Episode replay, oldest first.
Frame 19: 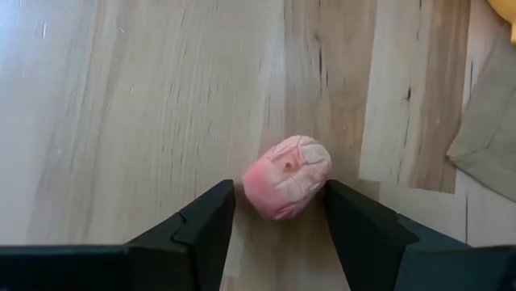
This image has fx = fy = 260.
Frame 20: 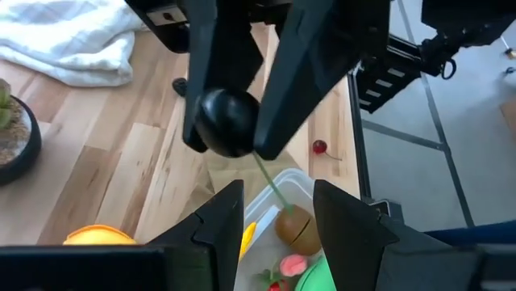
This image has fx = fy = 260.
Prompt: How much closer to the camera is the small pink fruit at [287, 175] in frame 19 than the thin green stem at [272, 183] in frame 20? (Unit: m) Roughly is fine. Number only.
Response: 0.21

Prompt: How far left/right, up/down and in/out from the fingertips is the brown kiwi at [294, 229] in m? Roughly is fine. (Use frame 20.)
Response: right 0.03, down 0.14 and forward 0.17

